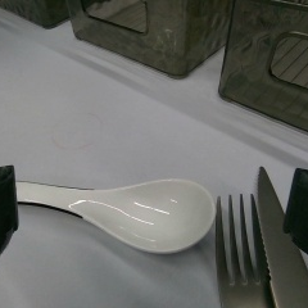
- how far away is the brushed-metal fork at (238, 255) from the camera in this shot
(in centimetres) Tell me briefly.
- The brushed-metal fork at (238, 255) sits 14.4 centimetres from the camera.
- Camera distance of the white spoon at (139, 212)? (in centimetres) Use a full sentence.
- The distance from the camera to the white spoon at (139, 212) is 15.8 centimetres.
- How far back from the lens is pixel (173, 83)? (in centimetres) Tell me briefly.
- The distance from the camera to pixel (173, 83) is 23.7 centimetres.
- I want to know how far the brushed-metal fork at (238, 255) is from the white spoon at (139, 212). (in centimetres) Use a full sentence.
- The estimated distance from the white spoon at (139, 212) to the brushed-metal fork at (238, 255) is 5.5 centimetres.
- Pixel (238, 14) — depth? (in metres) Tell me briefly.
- Pixel (238, 14) has a depth from the camera of 0.176 metres.
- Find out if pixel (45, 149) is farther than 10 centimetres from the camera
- Yep
